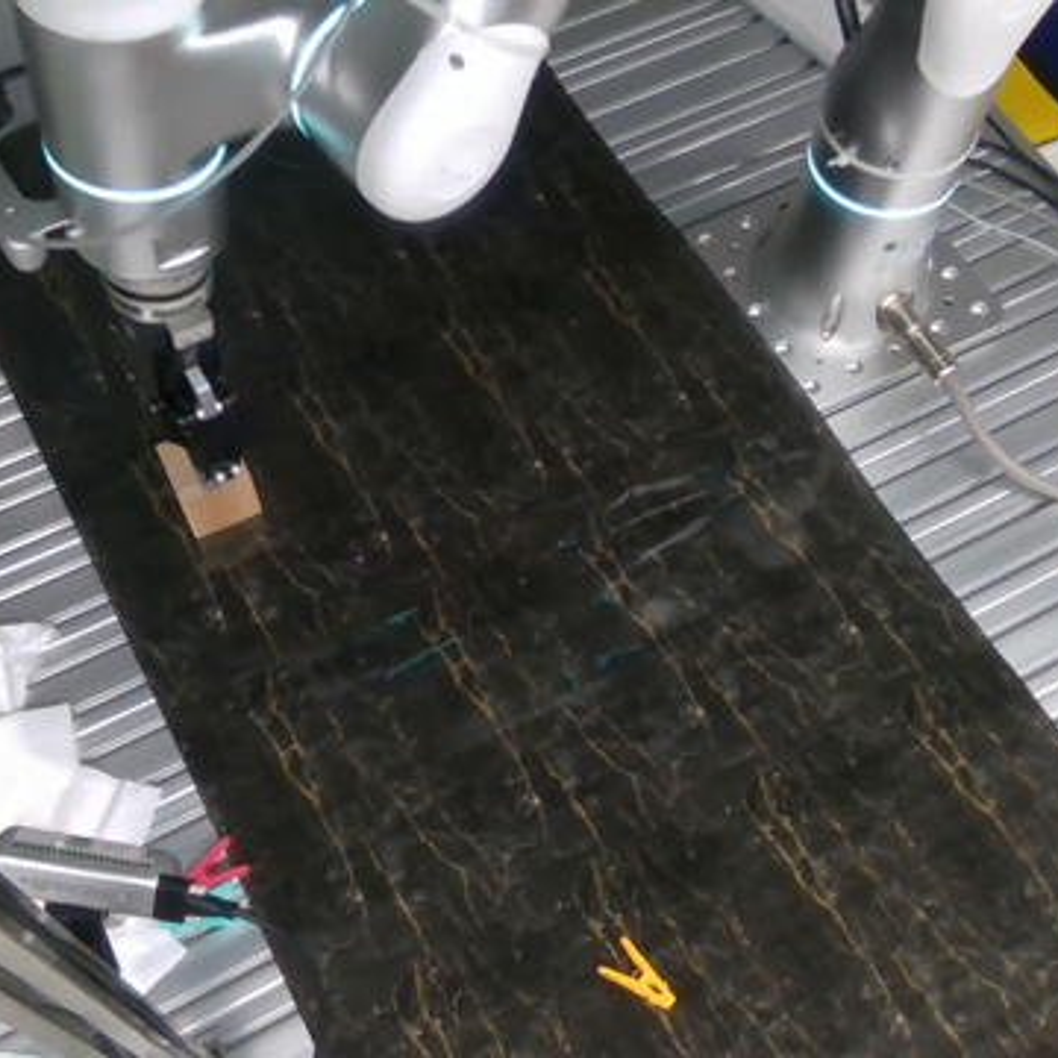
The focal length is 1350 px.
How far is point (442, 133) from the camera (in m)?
0.69
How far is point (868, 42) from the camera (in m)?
0.97
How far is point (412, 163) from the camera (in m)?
0.70
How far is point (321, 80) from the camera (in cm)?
70.7
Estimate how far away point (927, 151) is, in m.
1.01
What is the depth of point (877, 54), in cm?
96.9
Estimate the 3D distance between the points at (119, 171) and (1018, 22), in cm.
60.2
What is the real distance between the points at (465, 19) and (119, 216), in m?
0.24
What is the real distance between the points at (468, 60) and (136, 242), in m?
0.23
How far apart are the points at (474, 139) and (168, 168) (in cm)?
17.1
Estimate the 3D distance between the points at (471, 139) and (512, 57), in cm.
4.7
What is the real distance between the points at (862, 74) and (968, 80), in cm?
7.7
